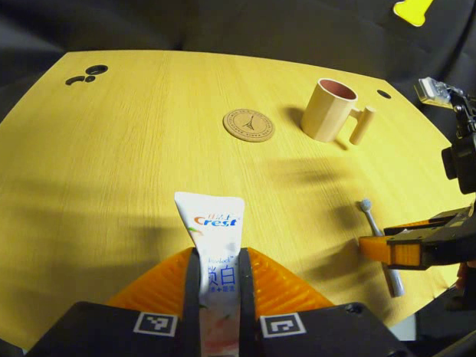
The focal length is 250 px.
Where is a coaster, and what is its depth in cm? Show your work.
Location: (248, 124)
Opposite edges: (223, 119), (273, 131)
Span in pixels = √((273 - 223)² + (131 - 119)²) = 51 px
Physical span ≈ 9.1 cm
Distance from the camera = focal length × physical span / span in pixels = 250 × 9.1 / 51 = 44.6 cm
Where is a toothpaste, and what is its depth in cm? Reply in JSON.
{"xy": [211, 214], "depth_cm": 14.4}
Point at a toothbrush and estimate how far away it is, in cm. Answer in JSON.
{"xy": [398, 293], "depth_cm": 19.9}
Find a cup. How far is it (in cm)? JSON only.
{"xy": [330, 109], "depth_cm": 38.8}
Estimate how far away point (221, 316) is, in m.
0.096
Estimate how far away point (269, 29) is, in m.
0.568
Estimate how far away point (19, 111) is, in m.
0.357
